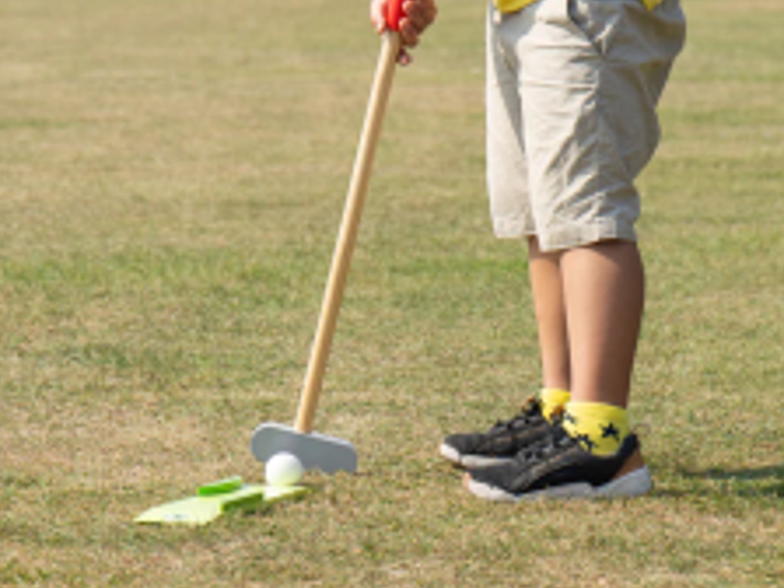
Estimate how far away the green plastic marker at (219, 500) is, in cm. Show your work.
Edge pixels: (150, 525), (295, 483)
Physical size across the view ≈ 23.2 cm
Apparent size = √((295 − 150)² + (525 − 483)²) = 151 px
Focal length ≈ 1960 px
Depth = focal length × physical size ÷ apparent size = 1960 × 23.2 ÷ 151 = 301.1 cm
